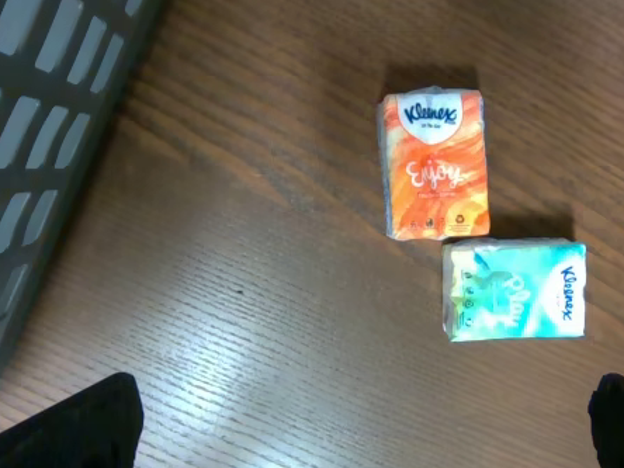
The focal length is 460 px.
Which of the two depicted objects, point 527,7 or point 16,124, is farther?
point 527,7

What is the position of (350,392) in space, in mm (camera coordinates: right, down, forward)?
(23, 94, 266)

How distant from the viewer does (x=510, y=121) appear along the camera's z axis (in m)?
0.251

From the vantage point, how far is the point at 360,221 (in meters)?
0.258

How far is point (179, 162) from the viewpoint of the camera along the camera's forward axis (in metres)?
0.258

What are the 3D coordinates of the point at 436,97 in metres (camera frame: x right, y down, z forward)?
(0.063, -0.069, 0.225)

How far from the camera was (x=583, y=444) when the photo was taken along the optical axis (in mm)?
265

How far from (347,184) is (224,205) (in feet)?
0.228

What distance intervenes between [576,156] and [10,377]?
34.6 centimetres

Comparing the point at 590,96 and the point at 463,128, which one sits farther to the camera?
the point at 590,96

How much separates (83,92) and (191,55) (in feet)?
0.228

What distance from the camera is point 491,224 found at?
25.6 centimetres

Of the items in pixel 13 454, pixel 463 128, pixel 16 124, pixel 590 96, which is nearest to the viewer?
pixel 13 454

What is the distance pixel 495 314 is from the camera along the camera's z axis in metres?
0.227

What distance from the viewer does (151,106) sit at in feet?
0.840

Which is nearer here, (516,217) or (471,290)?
(471,290)

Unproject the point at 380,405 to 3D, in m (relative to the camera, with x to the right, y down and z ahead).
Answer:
(0.041, 0.102, 0.267)

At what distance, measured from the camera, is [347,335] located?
0.865 ft

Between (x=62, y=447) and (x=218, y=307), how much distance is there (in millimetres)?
188

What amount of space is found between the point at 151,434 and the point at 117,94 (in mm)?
190

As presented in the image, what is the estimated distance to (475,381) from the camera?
264 millimetres

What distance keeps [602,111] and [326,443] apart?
25.4 cm

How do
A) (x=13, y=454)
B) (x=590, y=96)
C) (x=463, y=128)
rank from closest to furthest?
(x=13, y=454), (x=463, y=128), (x=590, y=96)
